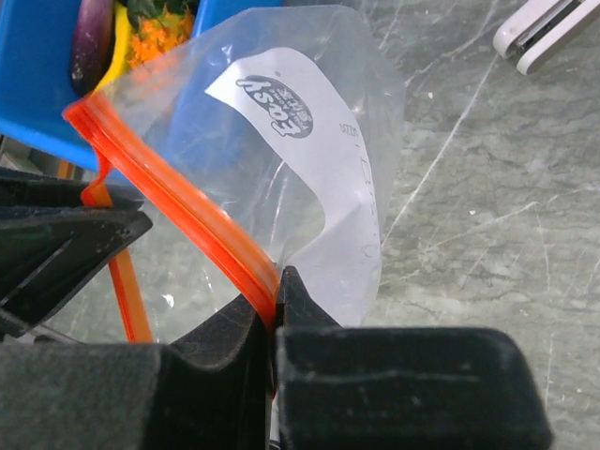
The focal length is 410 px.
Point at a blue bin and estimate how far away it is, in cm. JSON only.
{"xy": [28, 94], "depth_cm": 47.8}
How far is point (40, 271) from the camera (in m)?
0.199
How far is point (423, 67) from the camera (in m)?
0.359
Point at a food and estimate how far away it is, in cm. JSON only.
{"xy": [92, 37], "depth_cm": 47.5}
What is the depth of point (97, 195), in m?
0.216
